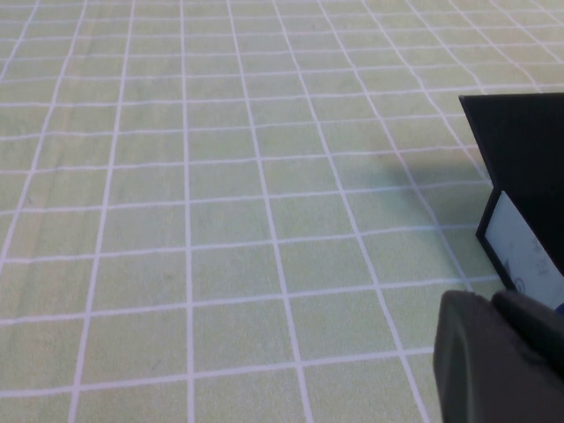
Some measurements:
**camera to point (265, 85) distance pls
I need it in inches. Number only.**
16.3

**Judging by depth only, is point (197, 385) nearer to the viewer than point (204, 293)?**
yep

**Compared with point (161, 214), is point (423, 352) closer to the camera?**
yep

